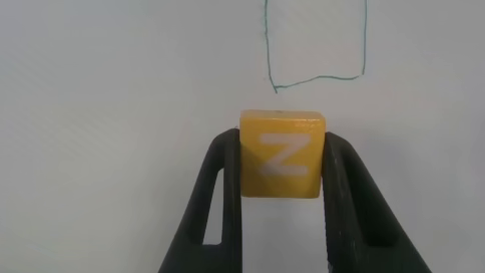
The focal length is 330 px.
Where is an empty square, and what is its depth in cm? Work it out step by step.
Pixel: (316, 28)
Edges: (264, 36), (366, 22)
Span in pixels = √((366 - 264)² + (36 - 22)²) = 103 px
Real span ≈ 4.9 cm
Depth = focal length × real span / span in pixels = 330 × 4.9 / 103 = 15.7 cm
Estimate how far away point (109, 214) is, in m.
0.187
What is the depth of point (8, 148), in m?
0.171
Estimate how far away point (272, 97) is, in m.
0.167
